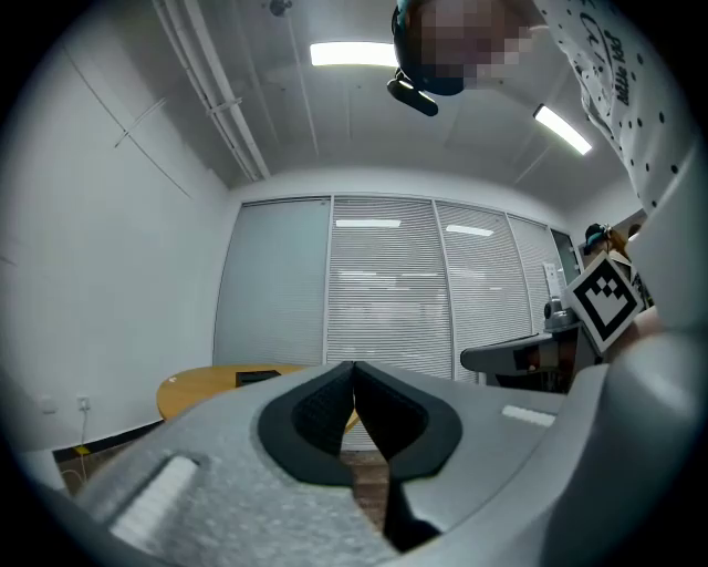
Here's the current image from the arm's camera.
Q: Does the surface at 506,291 lie beyond 0.6 meters of the camera?
A: Yes
Q: How far off is the surface at 497,257 from whoever took this picture in m? No need to be exact.
A: The z-distance from the camera to the surface at 497,257 is 1.6 meters.
Q: what is distance of the surface at 388,323 to the camera
Use m. No need to be exact.
A: The camera sees the surface at 388,323 at a depth of 1.4 meters.
Q: The surface at 251,337 and the surface at 336,167: which one is nearer to the camera?
A: From the camera's viewpoint, the closer of the surface at 251,337 and the surface at 336,167 is the surface at 251,337.
Q: Camera distance of the surface at 303,131 in m? No need to be exact.
A: The surface at 303,131 is at a depth of 1.9 meters.
